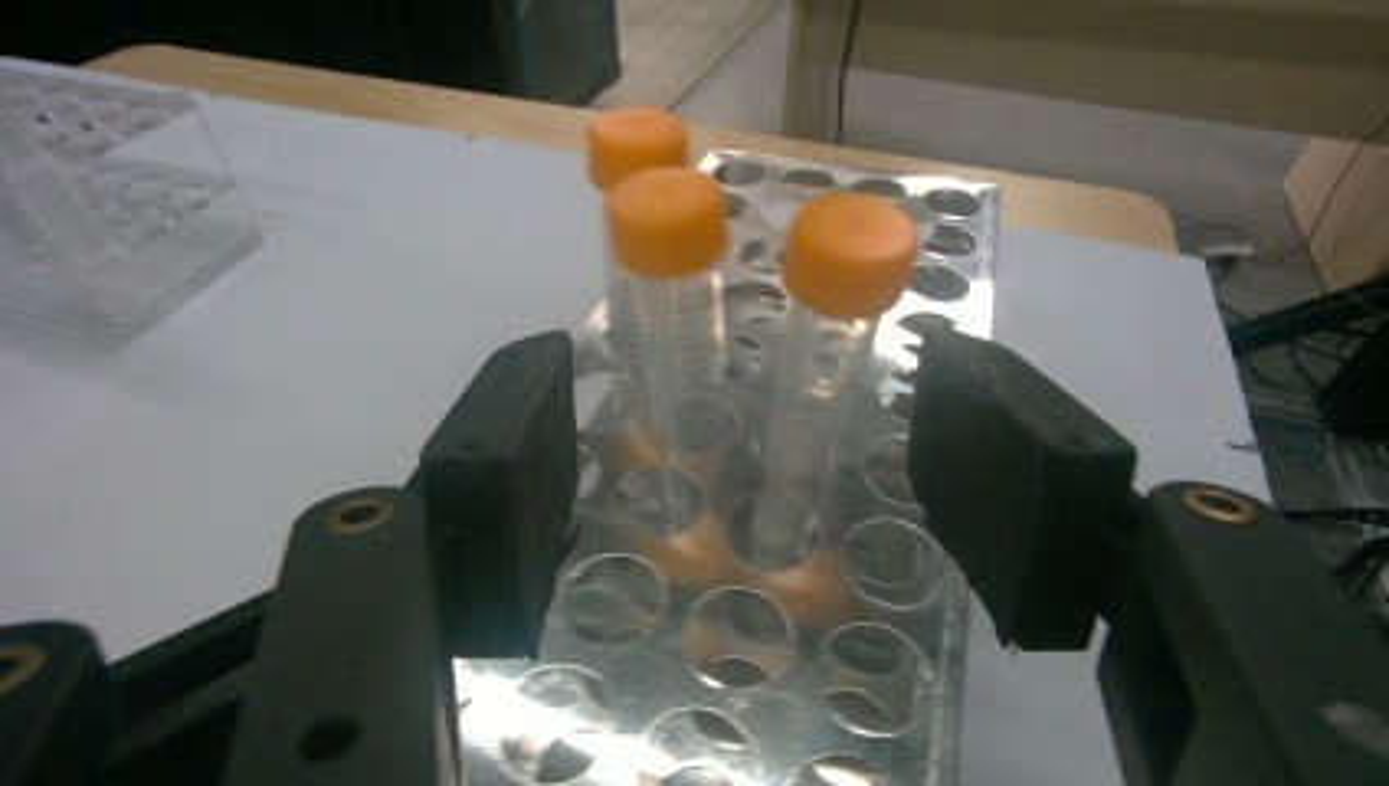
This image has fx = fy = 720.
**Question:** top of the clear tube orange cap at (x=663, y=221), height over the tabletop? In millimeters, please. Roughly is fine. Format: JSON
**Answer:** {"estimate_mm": 132}

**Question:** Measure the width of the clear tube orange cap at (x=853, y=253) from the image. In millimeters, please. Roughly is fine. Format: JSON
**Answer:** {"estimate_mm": 21}

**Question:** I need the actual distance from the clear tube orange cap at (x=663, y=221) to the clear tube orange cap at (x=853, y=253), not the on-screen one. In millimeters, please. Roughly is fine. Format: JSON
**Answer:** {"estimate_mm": 32}

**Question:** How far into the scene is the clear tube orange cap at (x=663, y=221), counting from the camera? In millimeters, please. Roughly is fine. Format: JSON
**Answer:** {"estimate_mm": 119}

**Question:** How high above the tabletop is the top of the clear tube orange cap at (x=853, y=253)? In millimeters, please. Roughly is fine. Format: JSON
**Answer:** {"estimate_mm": 133}

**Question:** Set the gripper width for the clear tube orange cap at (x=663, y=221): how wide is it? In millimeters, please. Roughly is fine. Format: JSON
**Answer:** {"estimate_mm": 20}

